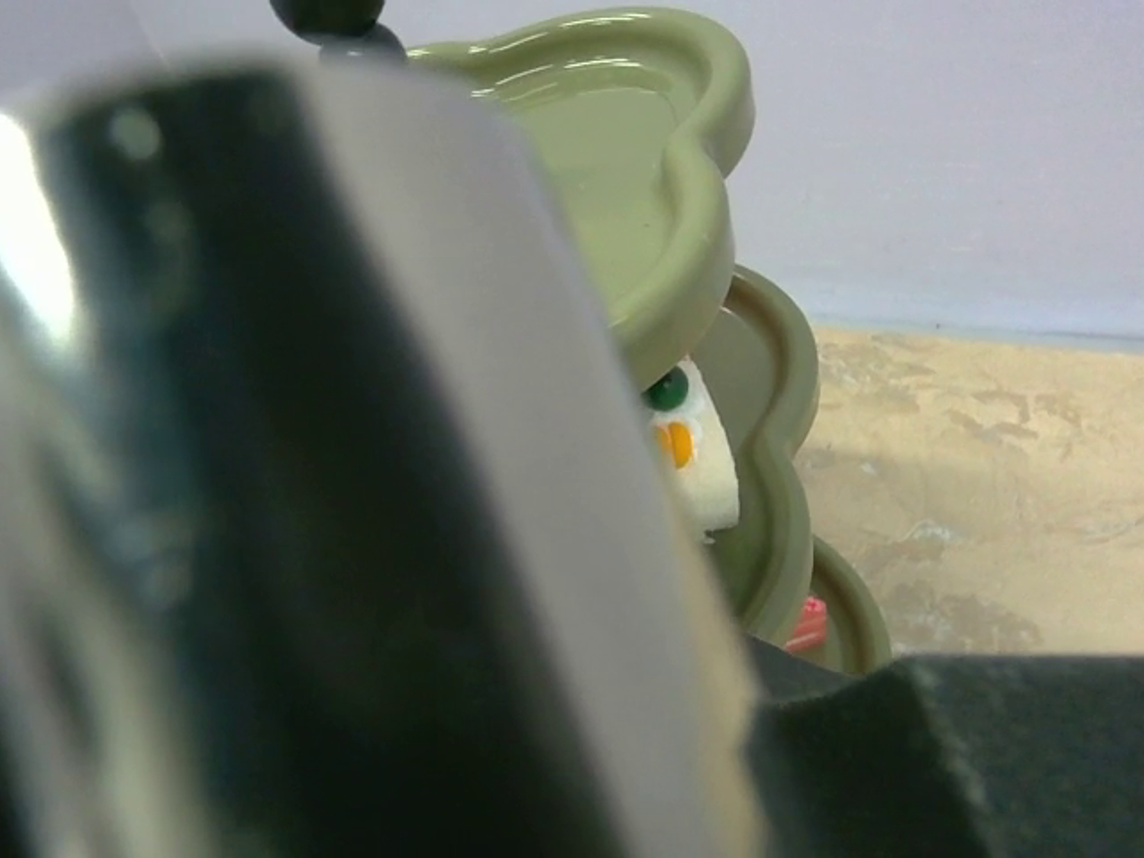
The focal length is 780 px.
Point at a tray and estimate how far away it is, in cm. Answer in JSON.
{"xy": [621, 81], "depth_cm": 24.2}
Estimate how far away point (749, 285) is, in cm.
30.5
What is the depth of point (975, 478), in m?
0.39
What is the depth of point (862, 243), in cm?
47.2
